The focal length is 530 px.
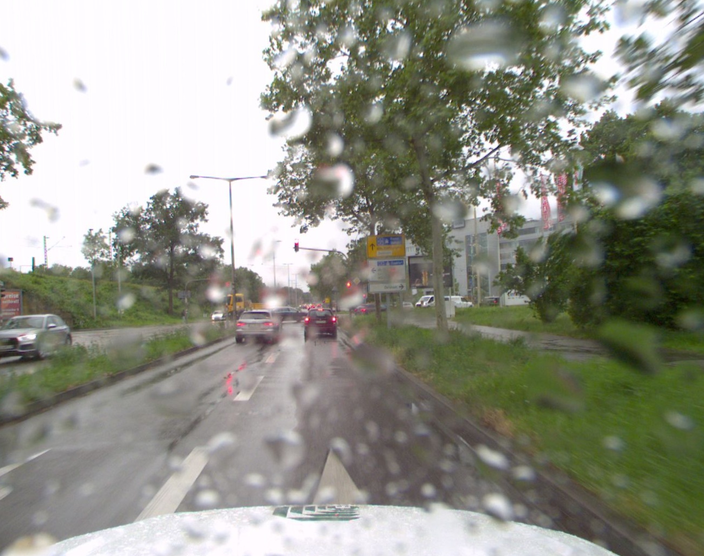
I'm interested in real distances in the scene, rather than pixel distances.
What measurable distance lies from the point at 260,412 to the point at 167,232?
76295mm

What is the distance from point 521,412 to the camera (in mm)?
5759

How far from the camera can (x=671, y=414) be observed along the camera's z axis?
4.88m

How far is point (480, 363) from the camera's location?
11398mm

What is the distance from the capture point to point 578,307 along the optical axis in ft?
70.7

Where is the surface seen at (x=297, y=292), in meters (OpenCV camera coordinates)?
(-2.95, 0.74, 27.08)

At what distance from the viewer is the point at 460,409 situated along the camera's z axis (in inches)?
273

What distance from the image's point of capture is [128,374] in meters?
11.5

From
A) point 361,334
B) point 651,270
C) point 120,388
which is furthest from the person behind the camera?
point 361,334

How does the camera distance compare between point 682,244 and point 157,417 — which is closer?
point 157,417

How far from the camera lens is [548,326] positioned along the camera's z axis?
925 inches

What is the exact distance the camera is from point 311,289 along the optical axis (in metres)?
27.0

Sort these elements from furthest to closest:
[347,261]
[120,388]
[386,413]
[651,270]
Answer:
[347,261] > [386,413] > [651,270] > [120,388]

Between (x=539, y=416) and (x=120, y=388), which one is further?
(x=120, y=388)

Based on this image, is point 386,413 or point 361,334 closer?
point 361,334

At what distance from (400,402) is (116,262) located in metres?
50.6

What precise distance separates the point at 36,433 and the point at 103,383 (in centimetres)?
238

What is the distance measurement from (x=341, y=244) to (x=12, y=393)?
20.8 metres

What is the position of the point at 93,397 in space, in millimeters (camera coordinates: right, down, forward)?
(-4507, 2043, 8676)

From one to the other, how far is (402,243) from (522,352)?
45.1ft

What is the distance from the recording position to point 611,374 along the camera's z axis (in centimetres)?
570

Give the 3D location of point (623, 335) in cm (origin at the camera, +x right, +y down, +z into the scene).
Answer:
(878, 189, 1802)

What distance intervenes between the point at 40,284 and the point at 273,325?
1694 inches
